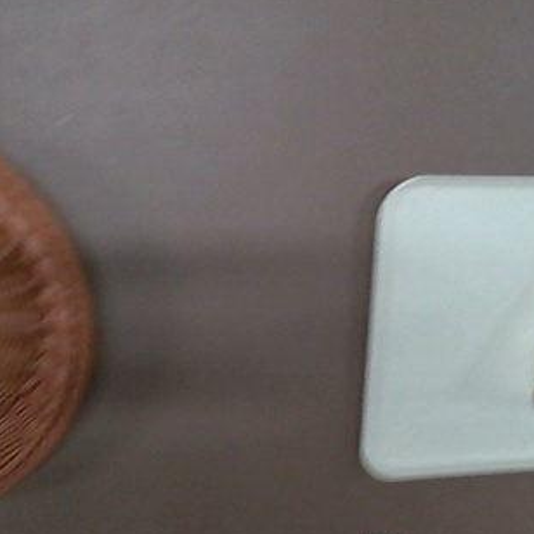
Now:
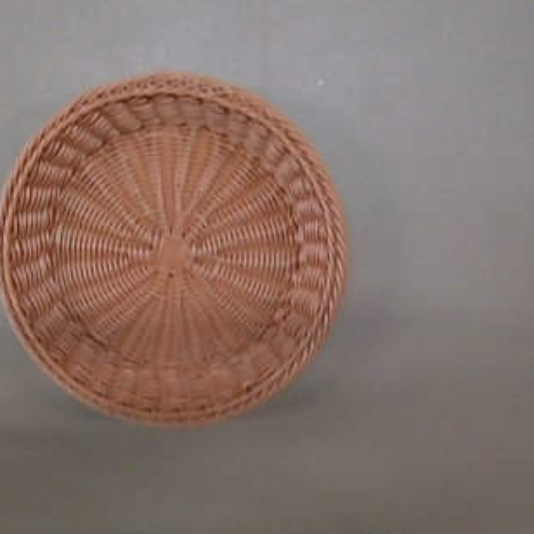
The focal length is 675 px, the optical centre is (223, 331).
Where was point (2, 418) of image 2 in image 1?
out of view
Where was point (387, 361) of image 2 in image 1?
[160, 431]
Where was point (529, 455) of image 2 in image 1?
[320, 523]
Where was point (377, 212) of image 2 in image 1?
[140, 268]
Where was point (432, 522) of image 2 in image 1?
out of view
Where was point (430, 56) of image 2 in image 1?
[193, 93]
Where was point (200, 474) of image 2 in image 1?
out of view
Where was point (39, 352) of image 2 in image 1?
out of view
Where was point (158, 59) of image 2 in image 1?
out of view
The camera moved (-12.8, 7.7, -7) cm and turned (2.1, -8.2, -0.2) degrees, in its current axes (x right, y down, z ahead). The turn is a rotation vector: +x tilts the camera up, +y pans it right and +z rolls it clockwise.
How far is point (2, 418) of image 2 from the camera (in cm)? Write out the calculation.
Same point in image 1: out of view, so can't triangulate
Depth: about 64.8 cm
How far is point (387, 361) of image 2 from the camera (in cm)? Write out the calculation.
Same point in image 1: (160, 431)
Lens distortion: small
Corrected for the turn = (160, 431) rotated by (-2.1, 8.2, 0.2) degrees = (256, 456)
Shift in x = 256 - 387 = -131 px
Pixels from centre = 256 - 223 = 33 px
Depth = (focal length * move right - pixels from centre * move ahead) / shift = (675 * (-12.8) - 33 * (-7)) / (-131) = (-8640 - (-231)) / (-131) = -8409 / (-131) = 64.2 cm
